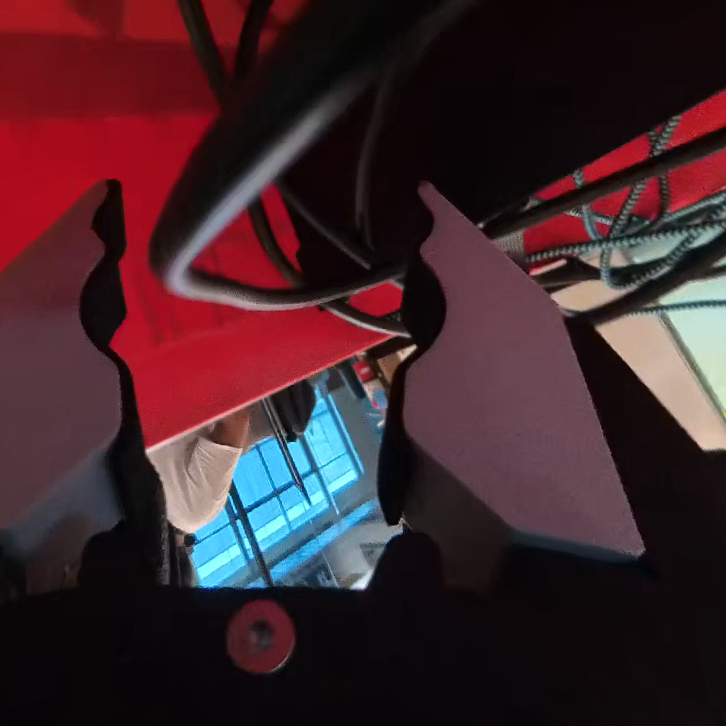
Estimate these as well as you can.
### Find the depth of the spot at (x=622, y=340).
Around 416.7 cm

### Tell me the distance from the viewpoint to the spot at (x=346, y=351).
Around 21.6 cm

### I'd like the distance from the camera to the spot at (x=657, y=491).
Around 7.7 cm

### What's the distance to the spot at (x=698, y=509) from the camera position?
Around 7.6 cm

### Need to know the nearer one: the spot at (x=612, y=217) or the spot at (x=166, y=361).
The spot at (x=166, y=361)

